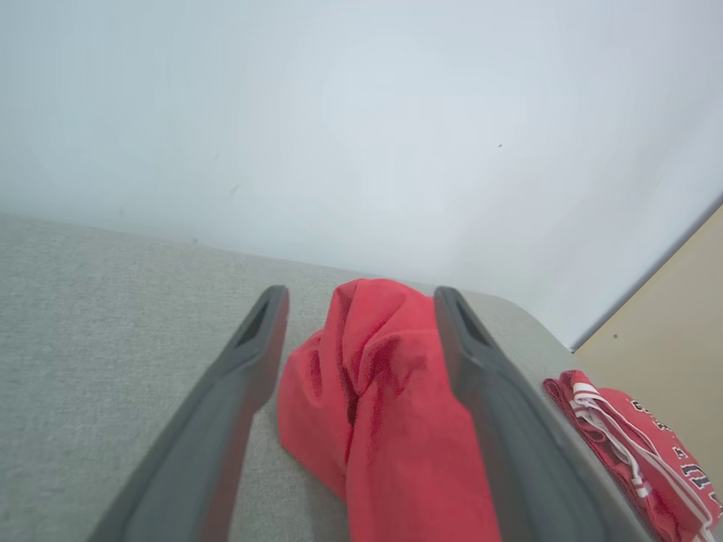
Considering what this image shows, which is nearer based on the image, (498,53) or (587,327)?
(498,53)

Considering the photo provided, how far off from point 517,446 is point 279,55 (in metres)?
0.46

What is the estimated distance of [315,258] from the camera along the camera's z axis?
0.59m

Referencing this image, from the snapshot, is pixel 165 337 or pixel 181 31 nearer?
pixel 165 337

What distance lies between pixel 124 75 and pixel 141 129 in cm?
5.5

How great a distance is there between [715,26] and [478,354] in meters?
0.95

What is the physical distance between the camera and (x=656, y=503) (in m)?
0.31

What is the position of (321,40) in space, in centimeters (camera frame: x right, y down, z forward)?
(-4.5, -26.8, 42.6)

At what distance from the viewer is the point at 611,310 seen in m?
1.16

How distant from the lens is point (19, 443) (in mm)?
137

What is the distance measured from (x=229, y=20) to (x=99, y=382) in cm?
38.0

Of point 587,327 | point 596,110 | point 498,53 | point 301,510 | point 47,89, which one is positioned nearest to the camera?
point 301,510

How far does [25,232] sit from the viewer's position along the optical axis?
9.58 inches

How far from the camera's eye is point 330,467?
183 mm

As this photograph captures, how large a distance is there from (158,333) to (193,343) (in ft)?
0.07

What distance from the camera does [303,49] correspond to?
424mm

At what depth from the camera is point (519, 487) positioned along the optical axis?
0.06 m

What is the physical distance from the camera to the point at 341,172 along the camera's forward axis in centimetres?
53.1

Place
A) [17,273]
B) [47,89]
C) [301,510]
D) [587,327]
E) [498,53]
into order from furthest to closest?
[587,327], [498,53], [47,89], [17,273], [301,510]

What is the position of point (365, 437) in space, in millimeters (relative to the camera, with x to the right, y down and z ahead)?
(2, 78, 166)

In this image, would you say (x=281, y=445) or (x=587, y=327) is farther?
(x=587, y=327)

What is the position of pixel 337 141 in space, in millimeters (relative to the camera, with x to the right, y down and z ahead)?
(-32, -177, 501)

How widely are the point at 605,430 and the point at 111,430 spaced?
406mm
